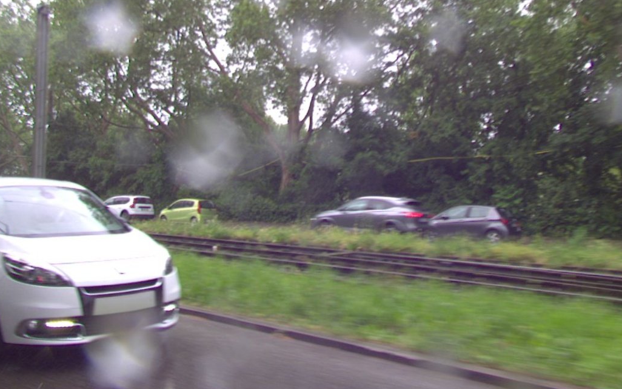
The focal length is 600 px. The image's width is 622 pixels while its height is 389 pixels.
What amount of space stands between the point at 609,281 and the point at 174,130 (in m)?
40.2

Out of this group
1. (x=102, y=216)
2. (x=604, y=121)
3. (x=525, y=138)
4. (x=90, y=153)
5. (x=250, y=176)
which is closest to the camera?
(x=102, y=216)

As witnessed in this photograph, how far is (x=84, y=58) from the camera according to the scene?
36.0 meters

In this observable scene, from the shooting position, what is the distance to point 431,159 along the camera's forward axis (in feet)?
97.7

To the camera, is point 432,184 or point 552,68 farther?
point 432,184

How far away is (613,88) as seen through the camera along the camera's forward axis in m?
29.3

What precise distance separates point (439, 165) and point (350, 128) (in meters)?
5.02

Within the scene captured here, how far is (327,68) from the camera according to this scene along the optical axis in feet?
91.1

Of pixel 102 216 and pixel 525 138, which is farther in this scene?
pixel 525 138

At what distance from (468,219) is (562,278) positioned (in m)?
11.5

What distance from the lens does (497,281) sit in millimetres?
11117

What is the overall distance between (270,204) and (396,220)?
17988 millimetres

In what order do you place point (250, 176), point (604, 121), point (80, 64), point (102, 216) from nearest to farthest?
1. point (102, 216)
2. point (604, 121)
3. point (80, 64)
4. point (250, 176)

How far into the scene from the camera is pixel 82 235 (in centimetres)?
600

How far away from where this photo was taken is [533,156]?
26.9 m

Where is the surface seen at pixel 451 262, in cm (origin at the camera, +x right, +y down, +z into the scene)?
(315, 146, 1357)

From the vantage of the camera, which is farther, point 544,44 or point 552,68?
point 552,68

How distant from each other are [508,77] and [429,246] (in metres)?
15.1

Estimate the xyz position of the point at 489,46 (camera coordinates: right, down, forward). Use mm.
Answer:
(8822, -7105, 29713)

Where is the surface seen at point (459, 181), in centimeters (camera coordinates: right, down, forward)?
(751, -66, 3063)

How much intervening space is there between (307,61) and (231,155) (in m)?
9.69

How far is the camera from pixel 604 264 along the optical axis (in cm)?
1272

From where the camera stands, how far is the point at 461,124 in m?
29.4
